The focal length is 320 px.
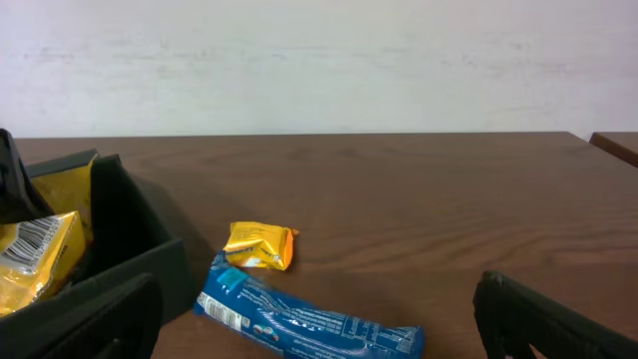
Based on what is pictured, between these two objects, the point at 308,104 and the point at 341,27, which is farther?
the point at 308,104

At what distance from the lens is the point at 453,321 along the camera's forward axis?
0.889 ft

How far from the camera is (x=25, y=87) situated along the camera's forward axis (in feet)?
1.829

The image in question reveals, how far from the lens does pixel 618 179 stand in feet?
1.547

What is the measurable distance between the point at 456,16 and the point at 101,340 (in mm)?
615

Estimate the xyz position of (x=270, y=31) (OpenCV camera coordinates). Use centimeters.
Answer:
(-7.5, -24.1, 52.8)

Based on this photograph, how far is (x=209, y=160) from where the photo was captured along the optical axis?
1.696ft

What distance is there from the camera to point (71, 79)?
1.815 feet

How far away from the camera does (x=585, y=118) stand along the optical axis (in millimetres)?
620

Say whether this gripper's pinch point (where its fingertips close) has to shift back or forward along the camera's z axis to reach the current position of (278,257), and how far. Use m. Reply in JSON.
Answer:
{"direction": "forward", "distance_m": 0.208}

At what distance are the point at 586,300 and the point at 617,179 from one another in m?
0.292

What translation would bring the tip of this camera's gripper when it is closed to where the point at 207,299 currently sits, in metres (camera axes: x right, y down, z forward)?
(-0.084, 0.059, 0.155)

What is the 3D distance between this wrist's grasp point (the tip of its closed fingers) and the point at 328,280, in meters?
0.223

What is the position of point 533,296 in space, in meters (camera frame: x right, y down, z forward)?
(0.052, 0.028, 0.076)

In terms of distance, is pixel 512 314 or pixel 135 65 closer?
pixel 512 314

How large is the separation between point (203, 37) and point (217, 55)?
3.4cm

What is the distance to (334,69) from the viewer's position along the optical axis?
56.1 cm

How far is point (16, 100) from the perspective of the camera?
0.567m

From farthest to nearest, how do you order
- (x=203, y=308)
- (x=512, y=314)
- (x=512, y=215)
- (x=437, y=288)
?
(x=512, y=215) → (x=437, y=288) → (x=203, y=308) → (x=512, y=314)

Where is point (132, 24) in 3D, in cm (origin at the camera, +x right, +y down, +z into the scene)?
(-29.6, -24.7, 51.6)

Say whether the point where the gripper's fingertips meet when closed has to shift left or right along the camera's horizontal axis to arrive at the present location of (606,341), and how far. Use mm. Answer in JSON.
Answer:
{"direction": "right", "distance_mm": 53}

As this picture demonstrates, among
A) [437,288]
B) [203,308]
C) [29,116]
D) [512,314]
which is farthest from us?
[29,116]

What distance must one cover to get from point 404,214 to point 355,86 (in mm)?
278

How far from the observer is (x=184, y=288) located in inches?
10.39

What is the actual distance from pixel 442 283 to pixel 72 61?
2.136 ft

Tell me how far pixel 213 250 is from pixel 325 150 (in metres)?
0.272

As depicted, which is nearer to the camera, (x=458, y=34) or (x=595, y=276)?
(x=595, y=276)
